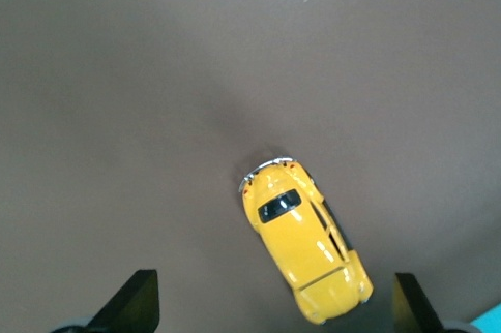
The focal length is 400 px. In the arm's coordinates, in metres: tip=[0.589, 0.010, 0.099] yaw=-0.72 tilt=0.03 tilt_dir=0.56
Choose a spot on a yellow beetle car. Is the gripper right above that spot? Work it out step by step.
Yellow beetle car: at (286, 207)
Going straight down, the gripper lands at: (285, 227)
Gap right in the picture ≈ 0.001 m
Gap up in the picture ≈ 0.013 m
Picture right, in the arm's axes = (cos(yaw), sin(yaw)) = (cos(-0.72), sin(-0.72)) = (0.752, -0.659)
Picture up, in the arm's axes = (-sin(yaw), cos(yaw)) = (0.659, 0.752)
Move = gap right × picture right + gap up × picture up = 0.001 × (0.752, -0.659) + 0.013 × (0.659, 0.752) = (0.009, 0.009) m
Target = tip + move = (0.589, 0.010) + (0.009, 0.009) = (0.598, 0.019) m
Length of the move = √(0.009² + 0.009²) = 0.013 m
Lined up (within 0.02 m)? 0.013 < 0.02, so yes
